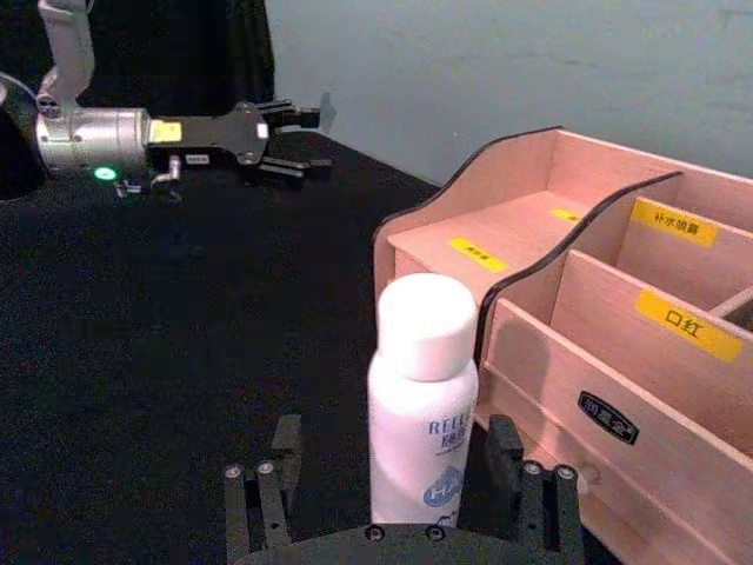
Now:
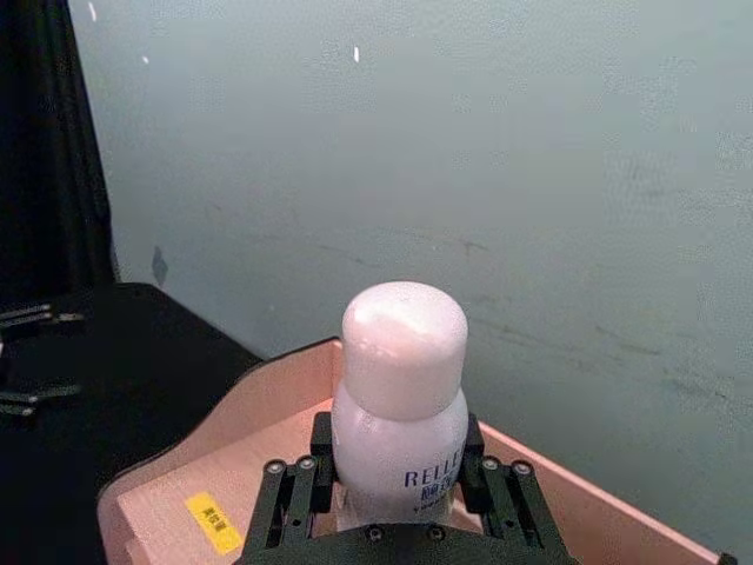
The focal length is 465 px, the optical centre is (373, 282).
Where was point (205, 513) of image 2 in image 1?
[468, 249]
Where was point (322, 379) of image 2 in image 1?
[542, 169]
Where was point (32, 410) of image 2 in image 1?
[302, 174]
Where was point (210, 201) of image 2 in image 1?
[392, 30]
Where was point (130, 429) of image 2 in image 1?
[341, 229]
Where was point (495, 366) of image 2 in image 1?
[733, 154]
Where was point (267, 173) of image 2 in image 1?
out of view
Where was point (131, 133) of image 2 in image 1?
out of view
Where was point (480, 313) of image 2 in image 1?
[730, 95]
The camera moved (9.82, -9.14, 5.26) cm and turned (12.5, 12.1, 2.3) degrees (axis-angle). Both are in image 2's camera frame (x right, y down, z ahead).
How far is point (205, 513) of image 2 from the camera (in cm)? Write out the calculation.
Same point in image 1: (468, 249)
Lens distortion: small
Corrected for the turn = (468, 249) rotated by (-12.5, -12.1, -2.3) degrees = (369, 349)
Shift in x = 369 − 205 = 164 px
Pixels from centre = 369 − 373 = -4 px
Depth = (focal length × move right − pixels from centre × move ahead) ÷ shift = (465 × 9.82 − (-4) × 5.26) ÷ 164 = (4566.3 − (-21.04)) ÷ 164 = 4587.34 ÷ 164 = 28.0 cm
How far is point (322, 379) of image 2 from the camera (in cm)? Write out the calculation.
Same point in image 1: (542, 169)
Lens distortion: small
Corrected for the turn = (542, 169) rotated by (-12.5, -12.1, -2.3) degrees = (432, 272)
Shift in x = 432 − 322 = 110 px
Pixels from centre = 432 − 373 = 59 px
Depth = (focal length × move right − pixels from centre × move ahead) ÷ shift = (465 × 9.82 − 59 × 5.26) ÷ 110 = (4566.3 − 310.34) ÷ 110 = 4255.96 ÷ 110 = 38.7 cm
